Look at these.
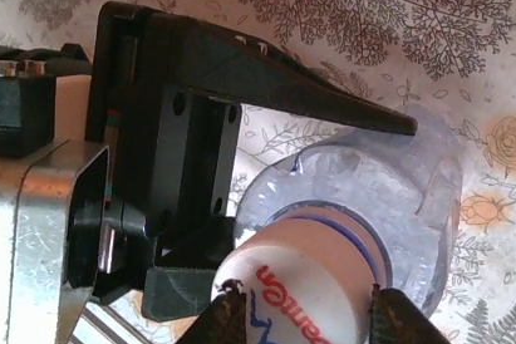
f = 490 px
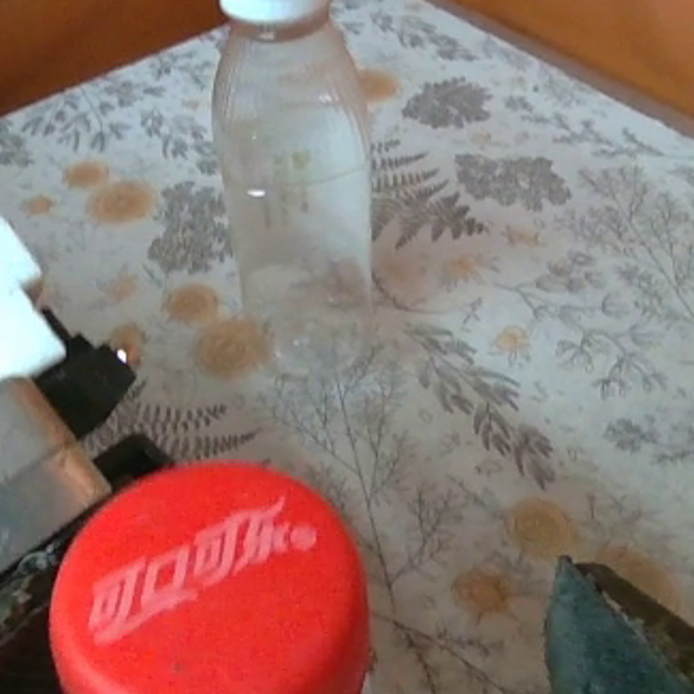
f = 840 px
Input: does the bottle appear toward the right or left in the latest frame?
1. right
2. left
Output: 2.
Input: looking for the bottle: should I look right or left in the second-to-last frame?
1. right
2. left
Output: 1.
